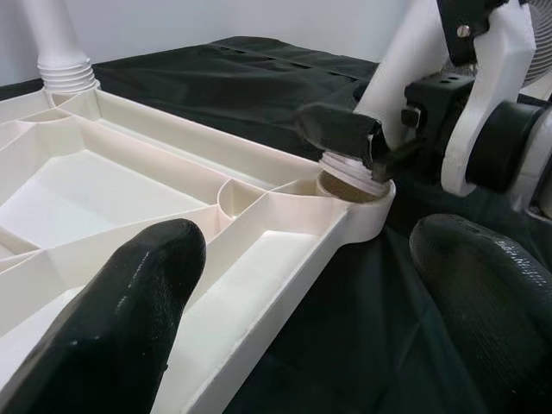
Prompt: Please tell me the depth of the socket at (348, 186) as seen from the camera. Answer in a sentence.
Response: From the viewpoint of this photo, the socket at (348, 186) is 241 millimeters away.

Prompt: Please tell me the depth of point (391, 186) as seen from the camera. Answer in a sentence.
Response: From the viewpoint of this photo, point (391, 186) is 238 millimeters away.

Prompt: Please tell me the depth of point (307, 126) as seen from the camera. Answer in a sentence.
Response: From the viewpoint of this photo, point (307, 126) is 225 millimeters away.

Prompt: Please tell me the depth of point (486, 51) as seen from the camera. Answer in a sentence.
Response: From the viewpoint of this photo, point (486, 51) is 159 millimeters away.

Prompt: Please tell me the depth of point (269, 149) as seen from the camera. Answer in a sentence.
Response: From the viewpoint of this photo, point (269, 149) is 272 millimeters away.

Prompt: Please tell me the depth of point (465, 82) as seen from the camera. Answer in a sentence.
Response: From the viewpoint of this photo, point (465, 82) is 178 millimeters away.

